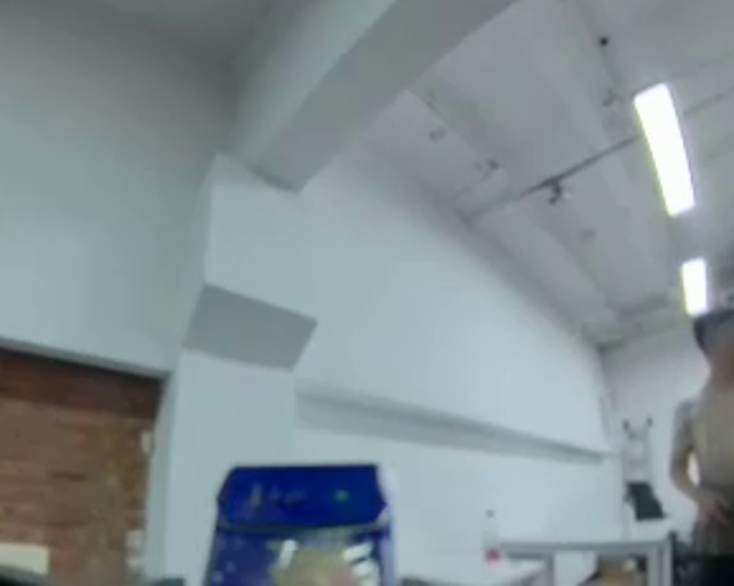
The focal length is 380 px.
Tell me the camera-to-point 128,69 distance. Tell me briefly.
Point 128,69 appears at a camera distance of 4.5 ft.
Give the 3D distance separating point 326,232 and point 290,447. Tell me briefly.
The segment joining point 326,232 and point 290,447 has a length of 3.4 ft.
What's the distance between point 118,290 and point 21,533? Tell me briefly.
Between point 118,290 and point 21,533, the distance is 2.4 ft.
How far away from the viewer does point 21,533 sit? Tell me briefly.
Along the camera's viewing axis, point 21,533 is 1.9 ft out.
